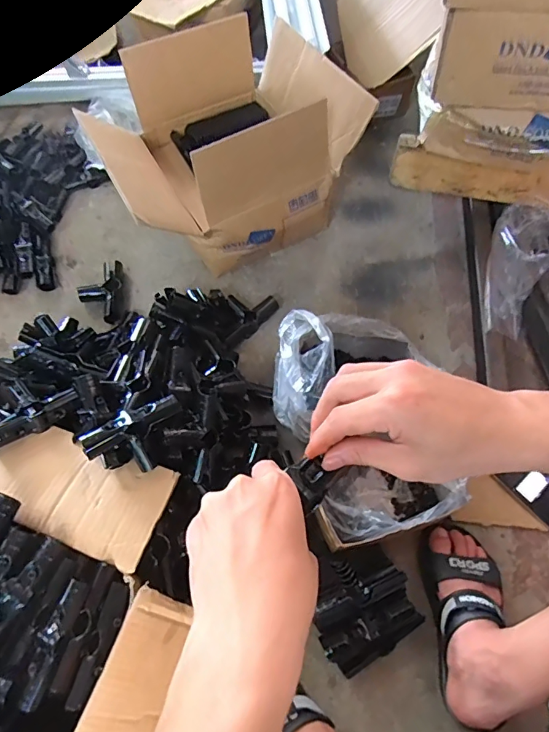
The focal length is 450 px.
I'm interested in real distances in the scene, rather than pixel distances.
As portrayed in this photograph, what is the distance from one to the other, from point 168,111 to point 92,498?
805mm

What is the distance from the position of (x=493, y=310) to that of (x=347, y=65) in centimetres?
79.1

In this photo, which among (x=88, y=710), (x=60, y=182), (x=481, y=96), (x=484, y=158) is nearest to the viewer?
(x=88, y=710)

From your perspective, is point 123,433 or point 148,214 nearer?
point 123,433

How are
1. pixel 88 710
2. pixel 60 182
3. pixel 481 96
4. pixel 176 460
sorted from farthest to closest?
pixel 60 182, pixel 481 96, pixel 176 460, pixel 88 710

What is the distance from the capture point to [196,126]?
40.10 inches

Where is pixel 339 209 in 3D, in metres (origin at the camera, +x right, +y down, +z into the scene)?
(0.145, -0.347, 1.032)

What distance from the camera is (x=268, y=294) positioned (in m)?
0.924

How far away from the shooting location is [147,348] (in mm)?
698

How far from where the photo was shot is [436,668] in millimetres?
611

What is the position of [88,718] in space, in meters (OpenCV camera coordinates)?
(-0.202, 0.383, 0.475)

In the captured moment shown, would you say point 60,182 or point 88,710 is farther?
point 60,182

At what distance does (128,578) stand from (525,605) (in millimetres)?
569

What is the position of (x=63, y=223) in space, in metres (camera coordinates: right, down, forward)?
(-0.465, -0.312, 1.002)

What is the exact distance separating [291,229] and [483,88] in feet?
1.274

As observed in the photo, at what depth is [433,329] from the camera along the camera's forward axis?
88.9cm

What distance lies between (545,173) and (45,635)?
1.098m

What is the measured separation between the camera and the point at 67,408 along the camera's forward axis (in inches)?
25.38

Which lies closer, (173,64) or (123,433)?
(123,433)

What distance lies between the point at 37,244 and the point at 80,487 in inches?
23.28

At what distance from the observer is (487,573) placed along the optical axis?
63.4 centimetres

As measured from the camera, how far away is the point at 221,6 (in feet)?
4.035

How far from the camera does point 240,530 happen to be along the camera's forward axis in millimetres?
258
